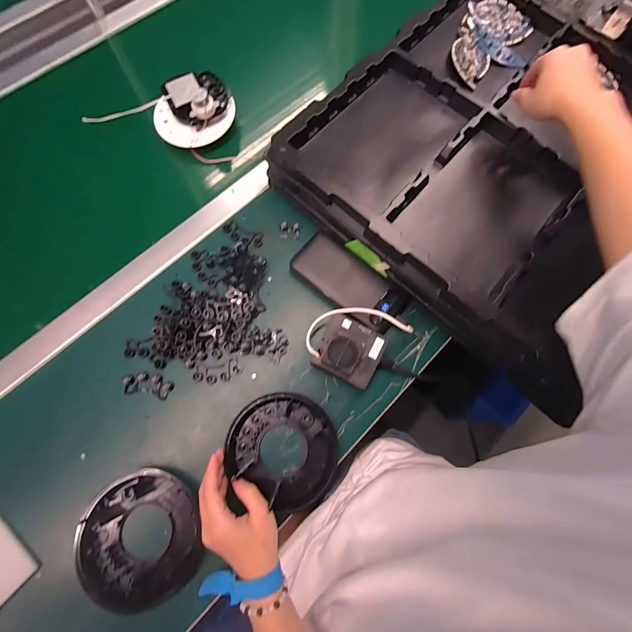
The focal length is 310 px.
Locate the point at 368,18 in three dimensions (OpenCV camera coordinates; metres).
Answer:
(0.166, -0.938, 0.973)

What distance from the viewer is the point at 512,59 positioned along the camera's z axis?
0.47m

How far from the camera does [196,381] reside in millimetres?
394

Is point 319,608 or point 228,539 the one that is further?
point 319,608

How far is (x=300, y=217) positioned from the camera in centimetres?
46.0

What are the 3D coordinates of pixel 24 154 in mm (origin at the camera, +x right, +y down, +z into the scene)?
(-597, -331, 631)

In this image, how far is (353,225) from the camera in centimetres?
39.5

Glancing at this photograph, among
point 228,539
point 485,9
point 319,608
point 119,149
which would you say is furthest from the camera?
point 119,149

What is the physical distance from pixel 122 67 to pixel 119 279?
0.53 metres

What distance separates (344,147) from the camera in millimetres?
432

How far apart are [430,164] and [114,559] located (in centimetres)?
60.9

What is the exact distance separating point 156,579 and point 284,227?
445mm

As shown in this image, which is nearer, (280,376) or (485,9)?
(280,376)

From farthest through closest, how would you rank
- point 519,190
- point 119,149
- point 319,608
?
point 119,149 → point 519,190 → point 319,608

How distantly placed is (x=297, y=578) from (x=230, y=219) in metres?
0.51

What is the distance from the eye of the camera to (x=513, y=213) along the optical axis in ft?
1.36

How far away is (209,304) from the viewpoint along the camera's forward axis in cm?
39.8

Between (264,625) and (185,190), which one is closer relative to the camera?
(264,625)

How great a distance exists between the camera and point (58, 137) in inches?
26.25

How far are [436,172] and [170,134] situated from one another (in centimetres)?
40.4

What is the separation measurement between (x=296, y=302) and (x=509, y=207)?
0.32 meters

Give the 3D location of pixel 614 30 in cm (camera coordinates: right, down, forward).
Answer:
(46.9, -44.8, 48.5)

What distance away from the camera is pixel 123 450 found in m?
0.37
